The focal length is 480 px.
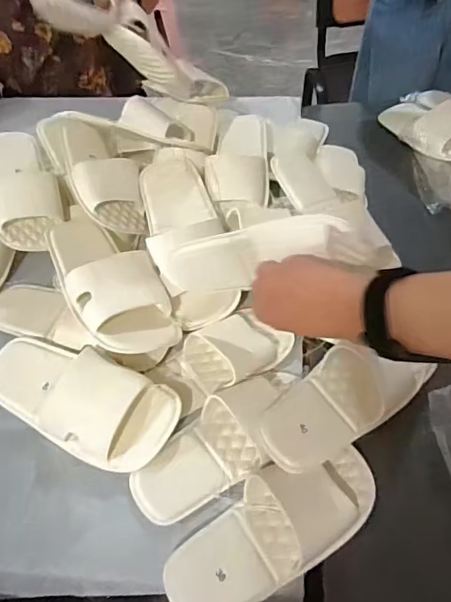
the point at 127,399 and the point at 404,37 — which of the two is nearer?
the point at 127,399

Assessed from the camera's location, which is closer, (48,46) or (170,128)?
(170,128)

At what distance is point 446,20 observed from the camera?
1.080 metres

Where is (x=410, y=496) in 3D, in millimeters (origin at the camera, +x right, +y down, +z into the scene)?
(205, 215, 530)

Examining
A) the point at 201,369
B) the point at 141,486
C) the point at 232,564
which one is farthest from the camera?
the point at 201,369

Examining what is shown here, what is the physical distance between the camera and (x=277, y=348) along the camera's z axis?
0.629 metres

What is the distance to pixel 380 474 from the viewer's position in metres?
0.535

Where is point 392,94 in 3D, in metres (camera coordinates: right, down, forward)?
(0.437, -0.539, 1.228)

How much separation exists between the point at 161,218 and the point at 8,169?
10.37 inches

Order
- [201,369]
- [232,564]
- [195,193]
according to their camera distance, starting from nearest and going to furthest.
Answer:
[232,564] < [201,369] < [195,193]

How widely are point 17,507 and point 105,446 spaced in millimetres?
124

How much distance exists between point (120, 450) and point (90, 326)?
0.149 m

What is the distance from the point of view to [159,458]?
0.536 metres

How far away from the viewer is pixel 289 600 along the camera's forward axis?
0.467 metres

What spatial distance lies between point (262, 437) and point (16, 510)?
0.290m

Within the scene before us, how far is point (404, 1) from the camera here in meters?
1.069

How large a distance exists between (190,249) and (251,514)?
0.993 ft

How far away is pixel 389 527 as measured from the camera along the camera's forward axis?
0.513 metres

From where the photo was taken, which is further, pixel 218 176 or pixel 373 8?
pixel 373 8

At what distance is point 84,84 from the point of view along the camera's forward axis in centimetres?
122.3

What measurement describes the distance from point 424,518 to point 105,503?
34.7 centimetres

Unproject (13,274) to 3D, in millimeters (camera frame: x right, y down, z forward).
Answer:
(-341, -43, 770)

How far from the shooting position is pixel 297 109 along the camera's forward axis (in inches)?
41.07
